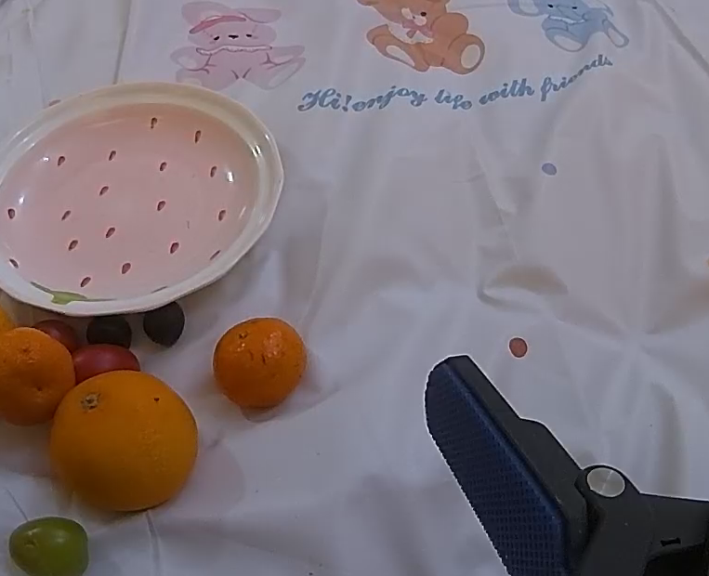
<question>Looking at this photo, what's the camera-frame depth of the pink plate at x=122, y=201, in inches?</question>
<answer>13.6 in</answer>
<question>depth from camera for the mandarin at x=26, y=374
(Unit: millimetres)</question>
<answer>214 mm</answer>
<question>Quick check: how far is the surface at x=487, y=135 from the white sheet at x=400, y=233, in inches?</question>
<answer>4.6 in</answer>
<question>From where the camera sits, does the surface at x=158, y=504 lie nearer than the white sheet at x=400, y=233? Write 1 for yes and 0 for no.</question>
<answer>1</answer>
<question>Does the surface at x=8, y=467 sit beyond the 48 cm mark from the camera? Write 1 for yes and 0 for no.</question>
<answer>0</answer>
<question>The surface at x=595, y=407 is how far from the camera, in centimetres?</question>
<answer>26.8 cm</answer>
